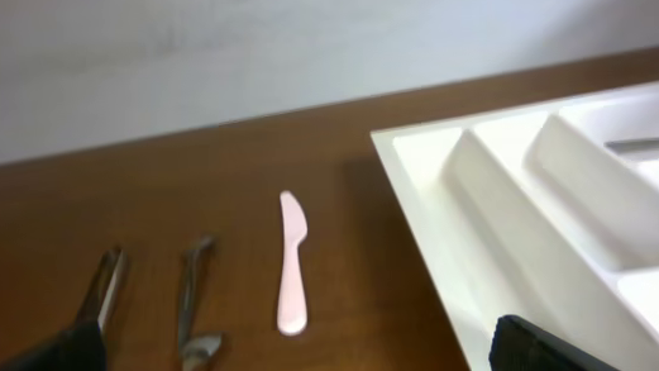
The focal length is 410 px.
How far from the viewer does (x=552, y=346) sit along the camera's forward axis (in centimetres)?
7.8

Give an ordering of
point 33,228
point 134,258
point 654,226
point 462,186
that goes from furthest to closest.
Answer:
point 33,228, point 462,186, point 134,258, point 654,226

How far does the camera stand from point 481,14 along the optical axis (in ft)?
1.891

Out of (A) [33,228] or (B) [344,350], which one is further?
(A) [33,228]

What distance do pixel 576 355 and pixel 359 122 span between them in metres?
0.492

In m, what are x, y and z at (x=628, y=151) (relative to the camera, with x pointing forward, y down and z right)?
(0.415, -0.033, 0.288)

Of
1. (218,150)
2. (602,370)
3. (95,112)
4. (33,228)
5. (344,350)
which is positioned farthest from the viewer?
(95,112)

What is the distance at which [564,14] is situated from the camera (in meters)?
0.590

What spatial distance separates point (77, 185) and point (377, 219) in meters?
0.394

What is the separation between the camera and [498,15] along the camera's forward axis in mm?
579

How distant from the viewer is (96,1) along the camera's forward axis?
50.7 cm

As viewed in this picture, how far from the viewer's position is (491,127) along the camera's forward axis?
0.411 m

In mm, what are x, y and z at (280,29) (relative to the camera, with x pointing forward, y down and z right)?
(553, -209, -67)

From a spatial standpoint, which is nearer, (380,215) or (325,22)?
(380,215)

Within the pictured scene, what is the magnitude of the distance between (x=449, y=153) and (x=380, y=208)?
0.092 m

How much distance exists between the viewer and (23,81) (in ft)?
1.790

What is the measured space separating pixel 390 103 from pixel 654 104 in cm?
28.9

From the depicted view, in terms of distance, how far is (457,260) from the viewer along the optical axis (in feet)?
1.088

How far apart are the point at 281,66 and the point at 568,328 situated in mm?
461

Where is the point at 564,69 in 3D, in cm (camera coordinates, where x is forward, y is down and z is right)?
(60.6, -16.5, 33.2)

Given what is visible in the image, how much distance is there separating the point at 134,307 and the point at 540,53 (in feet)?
2.039

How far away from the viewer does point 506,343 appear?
9.2 centimetres

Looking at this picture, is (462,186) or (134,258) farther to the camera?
(462,186)
